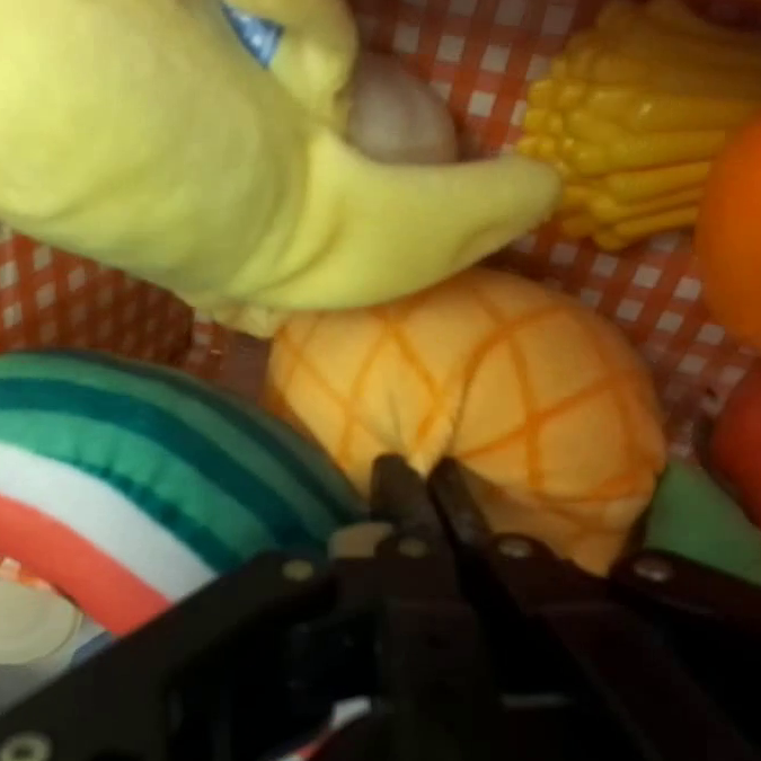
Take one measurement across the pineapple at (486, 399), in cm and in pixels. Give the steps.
Physical size ≈ 8.5 cm
Edge pixels: (279, 327), (664, 462)
Size in the image = √((664 − 279)² + (462 − 327)²) = 408 px
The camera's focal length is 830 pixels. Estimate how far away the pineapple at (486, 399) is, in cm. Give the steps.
Distance = focal length × physical size ÷ size in the image = 830 × 8.5 ÷ 408 = 17.3 cm
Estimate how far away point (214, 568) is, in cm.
14.2
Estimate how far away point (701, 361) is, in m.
0.218
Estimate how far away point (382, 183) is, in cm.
14.9
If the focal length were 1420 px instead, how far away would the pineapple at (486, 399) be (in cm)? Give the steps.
Distance = focal length × physical size ÷ size in the image = 1420 × 8.5 ÷ 408 = 29.6 cm
